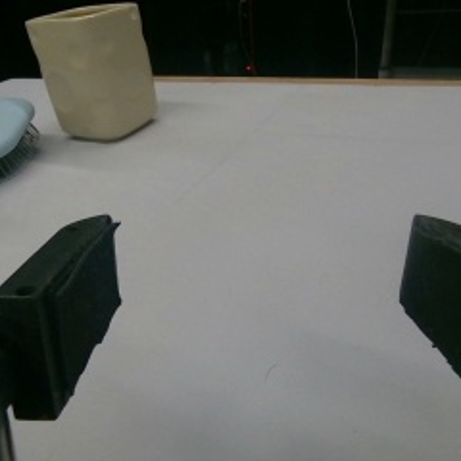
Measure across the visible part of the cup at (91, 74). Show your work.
Actual span ≈ 9.5 cm
Endpoints: (46, 86), (149, 60)
Span in pixels = √((149 - 46)² + (86 - 60)²) = 106 px
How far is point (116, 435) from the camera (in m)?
0.14
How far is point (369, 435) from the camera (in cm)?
13.5
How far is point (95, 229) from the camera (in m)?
0.09
